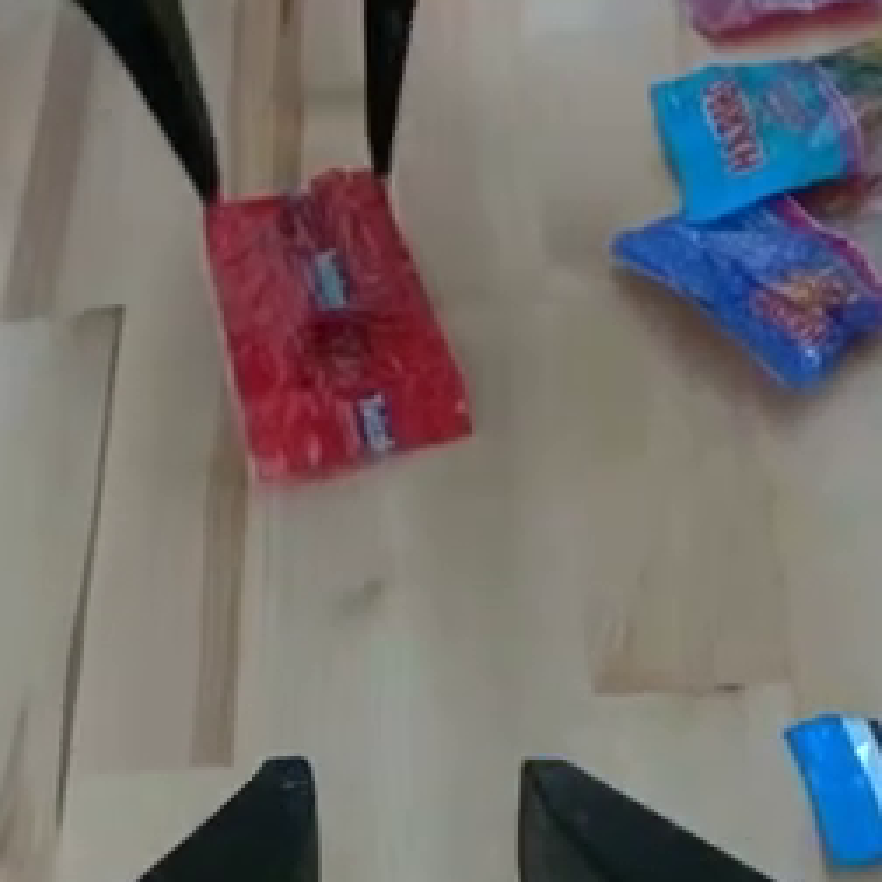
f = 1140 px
Using depth, how far is the red candy packet seen at (344, 365) from the blue packet seen at (778, 127)? Answer in a sentence.
Answer:
That's roughly 13.9 cm.
Measure the width of the red candy packet seen at (344, 365) from the image. Answer in a sentence.
Answer:
My estimate is 5.9 cm.
